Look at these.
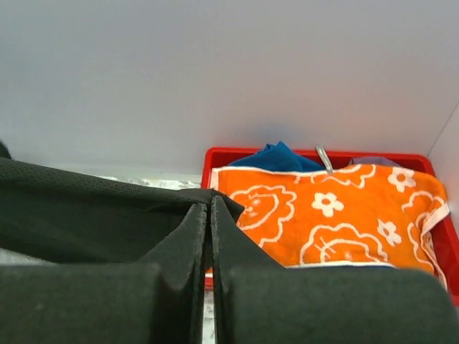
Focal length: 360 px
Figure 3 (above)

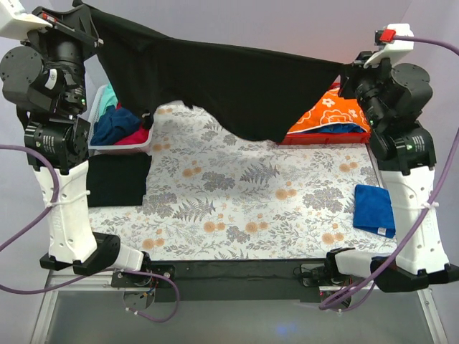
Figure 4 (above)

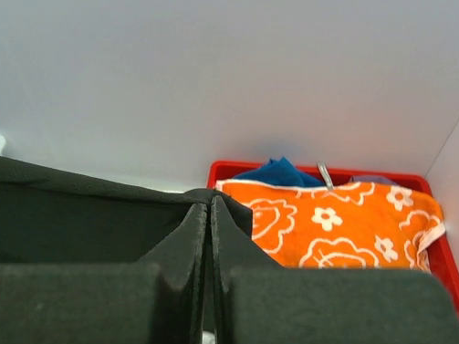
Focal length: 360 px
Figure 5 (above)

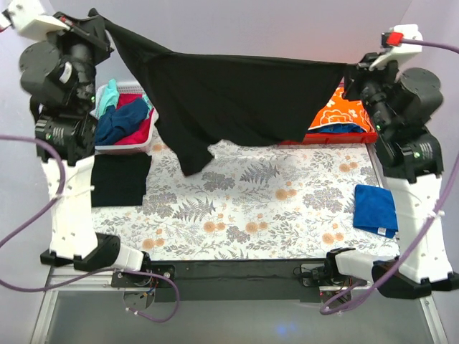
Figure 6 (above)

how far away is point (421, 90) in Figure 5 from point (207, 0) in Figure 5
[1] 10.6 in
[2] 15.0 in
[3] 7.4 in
[2] 15.0 in
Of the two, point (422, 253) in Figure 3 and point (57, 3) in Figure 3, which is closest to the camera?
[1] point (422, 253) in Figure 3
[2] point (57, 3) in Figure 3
[2] point (57, 3) in Figure 3
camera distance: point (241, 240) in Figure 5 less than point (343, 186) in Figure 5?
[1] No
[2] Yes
[2] Yes
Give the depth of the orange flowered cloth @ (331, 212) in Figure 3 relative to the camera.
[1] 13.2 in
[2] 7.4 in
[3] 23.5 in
[3] 23.5 in
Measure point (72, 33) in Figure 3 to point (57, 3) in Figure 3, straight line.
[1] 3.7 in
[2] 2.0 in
[2] 2.0 in
